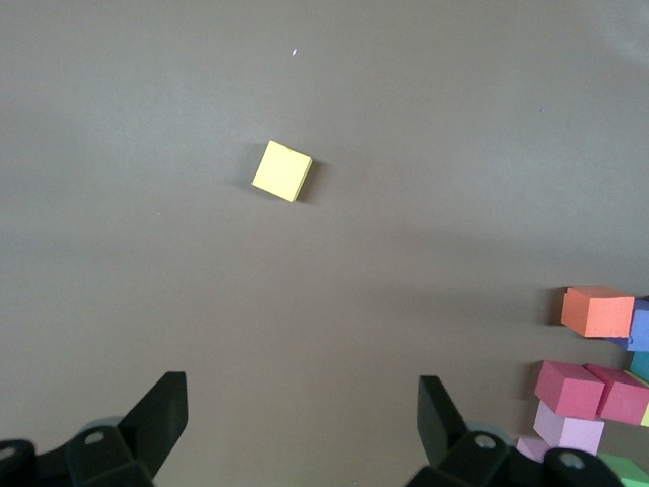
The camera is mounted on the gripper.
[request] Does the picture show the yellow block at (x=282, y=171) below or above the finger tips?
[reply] above
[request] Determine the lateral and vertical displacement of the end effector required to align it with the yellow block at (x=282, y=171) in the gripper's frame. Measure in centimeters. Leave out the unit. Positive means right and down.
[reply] (-5.0, -13.0)
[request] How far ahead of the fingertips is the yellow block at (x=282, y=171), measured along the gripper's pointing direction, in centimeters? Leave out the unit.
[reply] 36.6
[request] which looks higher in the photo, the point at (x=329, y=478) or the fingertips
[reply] the fingertips
